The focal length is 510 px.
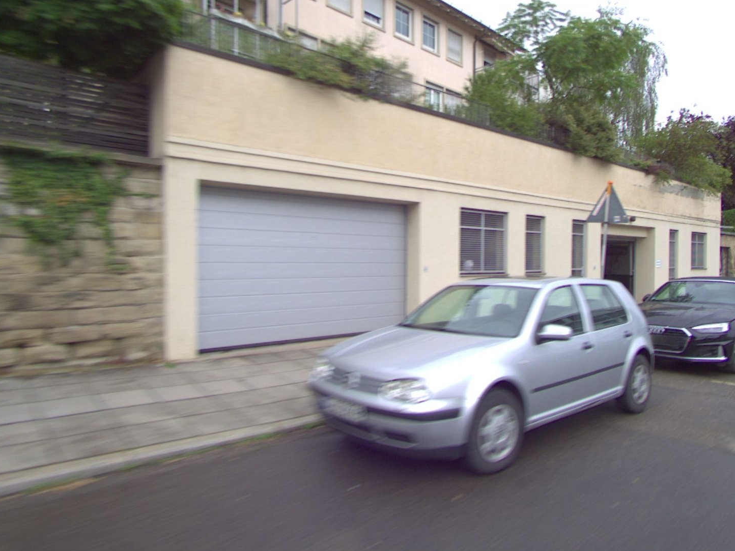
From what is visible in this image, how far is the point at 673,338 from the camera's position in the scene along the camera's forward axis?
7412 millimetres

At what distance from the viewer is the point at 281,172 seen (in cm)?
784

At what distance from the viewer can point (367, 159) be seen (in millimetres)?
8875

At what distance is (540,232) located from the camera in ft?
41.7

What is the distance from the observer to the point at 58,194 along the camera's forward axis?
20.2 feet

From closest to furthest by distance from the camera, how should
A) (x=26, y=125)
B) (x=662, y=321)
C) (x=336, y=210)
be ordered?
(x=26, y=125) → (x=662, y=321) → (x=336, y=210)

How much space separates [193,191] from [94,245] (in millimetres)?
1411

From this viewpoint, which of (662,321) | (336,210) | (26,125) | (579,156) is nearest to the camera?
(26,125)

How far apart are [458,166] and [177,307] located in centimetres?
616

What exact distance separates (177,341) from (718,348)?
25.2ft

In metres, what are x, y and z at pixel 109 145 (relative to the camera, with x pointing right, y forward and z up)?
(-3.51, 6.91, 1.71)

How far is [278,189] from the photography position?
309 inches

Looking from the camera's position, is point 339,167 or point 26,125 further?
point 339,167

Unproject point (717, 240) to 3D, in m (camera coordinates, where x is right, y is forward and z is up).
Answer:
(14.26, 20.24, 1.35)

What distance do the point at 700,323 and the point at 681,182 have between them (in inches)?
503

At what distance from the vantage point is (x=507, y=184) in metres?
11.4

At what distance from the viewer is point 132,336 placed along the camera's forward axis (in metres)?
6.60

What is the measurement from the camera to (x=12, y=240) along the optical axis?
589 cm

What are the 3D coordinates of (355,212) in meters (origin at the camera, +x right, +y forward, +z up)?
(-0.22, 9.29, 1.11)

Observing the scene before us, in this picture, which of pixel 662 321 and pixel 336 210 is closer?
pixel 662 321

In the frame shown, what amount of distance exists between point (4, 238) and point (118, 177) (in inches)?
56.3

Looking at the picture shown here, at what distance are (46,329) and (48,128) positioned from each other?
97.0 inches

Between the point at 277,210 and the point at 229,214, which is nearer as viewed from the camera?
the point at 229,214
